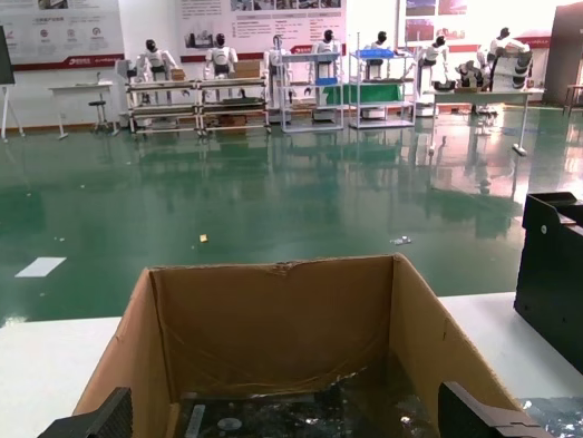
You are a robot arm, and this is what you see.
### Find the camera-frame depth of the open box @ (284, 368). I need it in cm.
about 44.4 cm

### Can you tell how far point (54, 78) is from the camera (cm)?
about 614.3 cm

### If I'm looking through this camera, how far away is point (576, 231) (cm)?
about 48.0 cm

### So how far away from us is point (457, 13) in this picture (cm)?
about 633.1 cm

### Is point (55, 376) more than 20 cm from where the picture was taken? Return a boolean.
true

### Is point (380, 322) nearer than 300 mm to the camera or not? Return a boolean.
false

